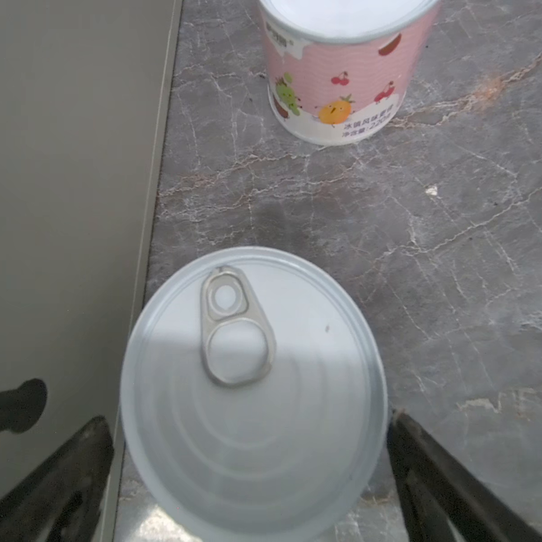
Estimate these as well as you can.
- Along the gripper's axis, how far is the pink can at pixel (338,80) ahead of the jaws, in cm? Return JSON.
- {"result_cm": 7.7}
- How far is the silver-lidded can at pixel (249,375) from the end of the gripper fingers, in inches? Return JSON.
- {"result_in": 0.8}
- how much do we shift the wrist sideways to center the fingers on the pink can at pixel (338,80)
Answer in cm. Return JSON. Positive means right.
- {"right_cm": 3.7}
